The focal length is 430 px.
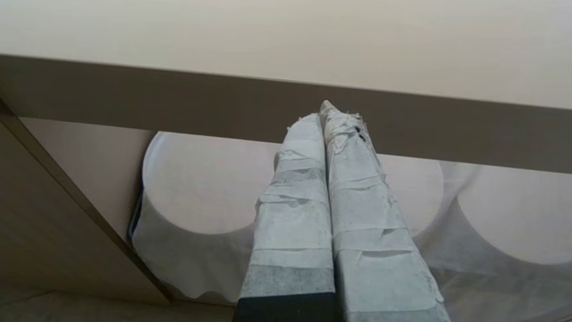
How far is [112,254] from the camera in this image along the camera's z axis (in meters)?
0.72

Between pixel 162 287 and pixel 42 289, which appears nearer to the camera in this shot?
pixel 162 287

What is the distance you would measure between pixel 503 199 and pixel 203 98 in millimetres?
555

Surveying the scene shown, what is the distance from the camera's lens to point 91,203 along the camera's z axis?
1.876 feet

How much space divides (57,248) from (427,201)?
62.3 cm

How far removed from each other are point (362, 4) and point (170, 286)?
78.3 cm

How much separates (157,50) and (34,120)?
0.21 meters

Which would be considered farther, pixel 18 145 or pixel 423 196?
pixel 423 196

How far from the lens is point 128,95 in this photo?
1.075 ft

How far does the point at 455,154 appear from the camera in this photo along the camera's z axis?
359 millimetres

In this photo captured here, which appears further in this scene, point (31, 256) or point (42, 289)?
point (42, 289)

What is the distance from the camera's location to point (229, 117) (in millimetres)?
340

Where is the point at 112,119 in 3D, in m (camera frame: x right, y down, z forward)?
(-0.152, -0.036, 0.369)

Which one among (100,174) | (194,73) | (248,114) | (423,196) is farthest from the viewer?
(423,196)

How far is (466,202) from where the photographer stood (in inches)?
26.55

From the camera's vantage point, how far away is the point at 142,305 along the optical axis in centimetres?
106.7

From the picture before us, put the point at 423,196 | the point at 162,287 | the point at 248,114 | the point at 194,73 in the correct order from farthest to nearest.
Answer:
1. the point at 162,287
2. the point at 423,196
3. the point at 248,114
4. the point at 194,73

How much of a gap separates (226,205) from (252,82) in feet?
1.38

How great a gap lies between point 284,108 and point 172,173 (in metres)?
0.44

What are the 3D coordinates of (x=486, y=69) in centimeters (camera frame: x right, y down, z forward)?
(14.2, -6.5, 30.0)

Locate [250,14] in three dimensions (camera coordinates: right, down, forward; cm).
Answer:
(-2.8, -11.1, 32.0)

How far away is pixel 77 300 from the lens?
42.13 inches

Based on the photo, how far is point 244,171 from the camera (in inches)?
28.49
